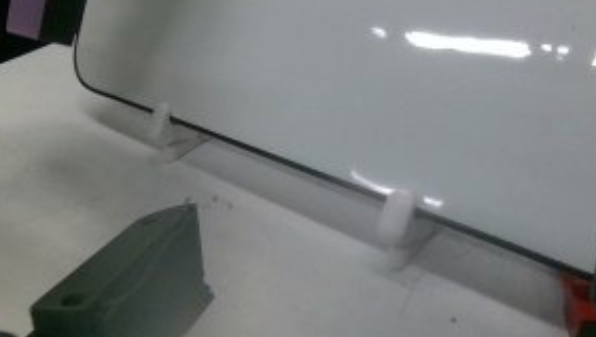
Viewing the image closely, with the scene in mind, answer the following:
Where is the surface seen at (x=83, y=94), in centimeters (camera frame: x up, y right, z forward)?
(6.1, -17.6, 41.0)

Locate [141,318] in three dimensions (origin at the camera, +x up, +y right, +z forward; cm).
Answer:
(-2.2, -2.3, 7.0)

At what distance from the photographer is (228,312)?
19.4 centimetres

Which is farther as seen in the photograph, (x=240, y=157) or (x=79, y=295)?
(x=240, y=157)

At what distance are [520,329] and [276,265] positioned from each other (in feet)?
0.347

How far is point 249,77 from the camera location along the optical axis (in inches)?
9.64

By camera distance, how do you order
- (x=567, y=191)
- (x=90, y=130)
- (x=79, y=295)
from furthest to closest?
(x=90, y=130)
(x=567, y=191)
(x=79, y=295)

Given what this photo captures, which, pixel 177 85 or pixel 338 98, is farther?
pixel 177 85

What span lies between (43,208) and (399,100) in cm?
21.8

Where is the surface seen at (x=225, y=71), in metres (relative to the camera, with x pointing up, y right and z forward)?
(0.052, -0.037, 0.257)

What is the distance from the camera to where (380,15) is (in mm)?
198

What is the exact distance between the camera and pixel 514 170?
0.520ft

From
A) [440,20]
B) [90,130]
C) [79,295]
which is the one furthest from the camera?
[90,130]

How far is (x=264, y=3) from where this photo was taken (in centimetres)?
24.3

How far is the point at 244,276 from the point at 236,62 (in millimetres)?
113

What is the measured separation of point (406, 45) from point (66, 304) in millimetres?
161

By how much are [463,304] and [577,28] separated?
0.109 metres

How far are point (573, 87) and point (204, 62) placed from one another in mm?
190

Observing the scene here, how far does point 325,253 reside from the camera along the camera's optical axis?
0.209 metres

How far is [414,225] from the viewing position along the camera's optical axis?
184 millimetres

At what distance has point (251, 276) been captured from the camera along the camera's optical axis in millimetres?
208

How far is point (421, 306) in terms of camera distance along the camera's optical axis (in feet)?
0.576

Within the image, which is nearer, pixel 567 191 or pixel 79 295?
pixel 79 295
